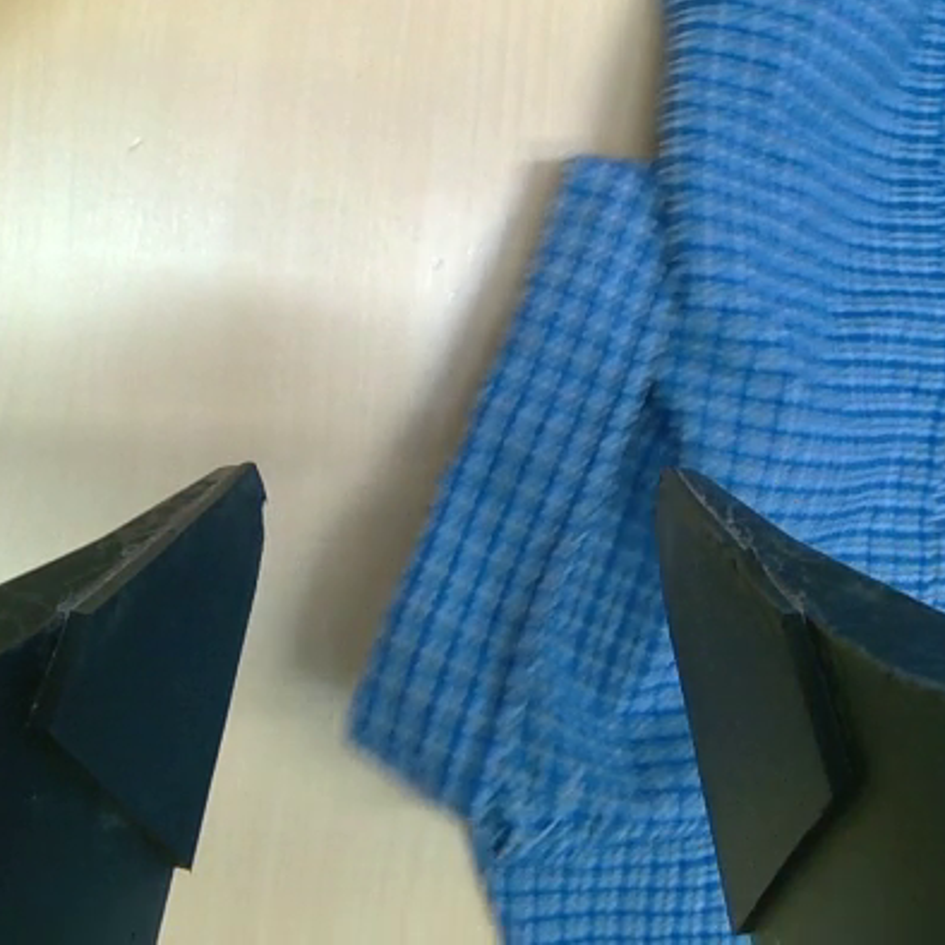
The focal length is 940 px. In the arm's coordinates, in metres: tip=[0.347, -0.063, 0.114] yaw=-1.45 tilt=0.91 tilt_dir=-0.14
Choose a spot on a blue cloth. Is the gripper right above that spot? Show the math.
Blue cloth: at (922, 279)
Where the gripper would land: (348, 438)
Error right in the image ≈ 0.166 m
Error up in the image ≈ 0.043 m
Image right, in the arm's axes = (cos(yaw), sin(yaw)) = (cos(-1.45), sin(-1.45)) = (0.121, -0.993)
Image up, in the arm's axes = (-sin(yaw), cos(yaw)) = (0.993, 0.121)
Move = error right × image right + error up × image up = 0.166 × (0.121, -0.993) + 0.043 × (0.993, 0.121) = (0.063, -0.160) m
Goal = tip + move = (0.347, -0.063) + (0.063, -0.160) = (0.410, -0.223) m
Length of the move = √(0.063² + (-0.160)²) = 0.172 m
Lined up (within 0.02 m)? 0.172 ≥ 0.02, so no
